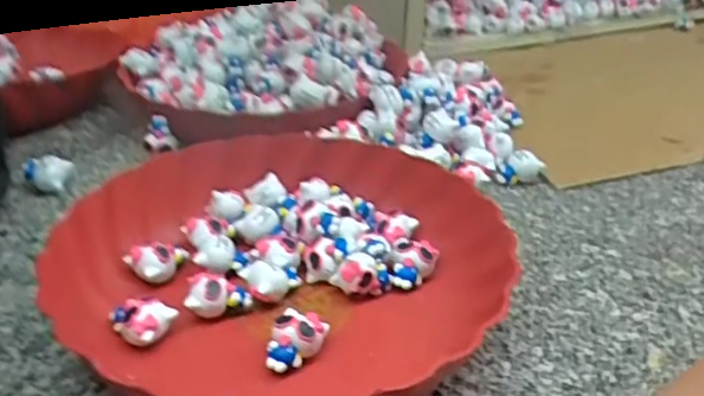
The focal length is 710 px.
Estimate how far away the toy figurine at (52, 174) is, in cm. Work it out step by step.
Opposite edges: (23, 173), (75, 173)
Real size ≈ 3.7 cm
Size in the image = 75 - 23 = 52 px
Depth = focal length · real size / size in the image = 710 · 3.7 / 52 = 50.5 cm
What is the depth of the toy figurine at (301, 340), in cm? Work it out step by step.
Opposite edges: (309, 311), (279, 373)
Real size ≈ 3.5 cm
Size in the image = √((309 - 279)² + (373 - 311)²) = 69 px
Depth = focal length · real size / size in the image = 710 · 3.5 / 69 = 36.0 cm
